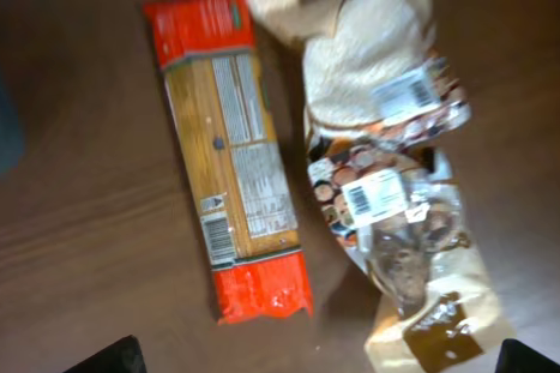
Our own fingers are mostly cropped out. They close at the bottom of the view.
how much further forward from the gripper tips to the long spaghetti pack seen at column 200, row 28
Measure in inches.
11.6 in

The long spaghetti pack seen at column 200, row 28 on the left side of the tool?
yes

In the gripper frame, how far must I translate up or down so I'm aligned with the long spaghetti pack seen at column 200, row 28? Measure in inches.
up: 3.1 in

